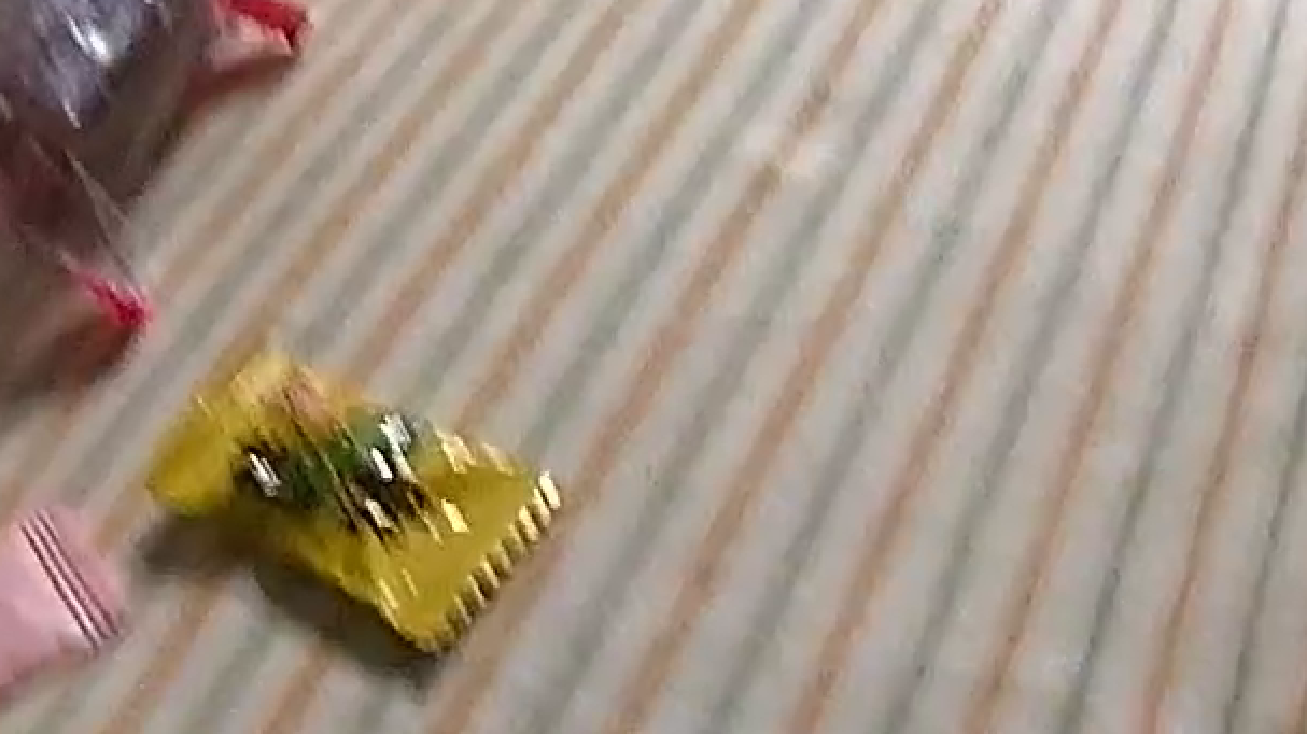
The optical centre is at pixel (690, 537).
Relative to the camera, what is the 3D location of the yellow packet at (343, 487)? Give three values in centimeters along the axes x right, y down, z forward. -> (-4.4, 0.4, 15.9)
